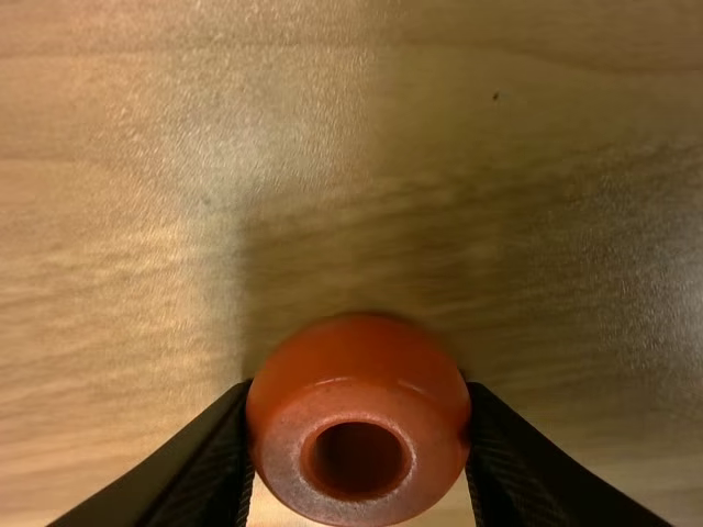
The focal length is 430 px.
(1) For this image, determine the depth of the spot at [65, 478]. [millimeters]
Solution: Approximately 108 mm
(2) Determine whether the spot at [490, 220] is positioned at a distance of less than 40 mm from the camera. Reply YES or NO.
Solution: NO
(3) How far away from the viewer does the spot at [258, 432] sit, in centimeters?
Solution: Approximately 7 cm
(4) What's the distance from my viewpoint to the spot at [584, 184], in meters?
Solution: Approximately 0.08 m
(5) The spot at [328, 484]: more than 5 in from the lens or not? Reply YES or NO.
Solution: NO
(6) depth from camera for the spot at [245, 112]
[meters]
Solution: Approximately 0.07 m
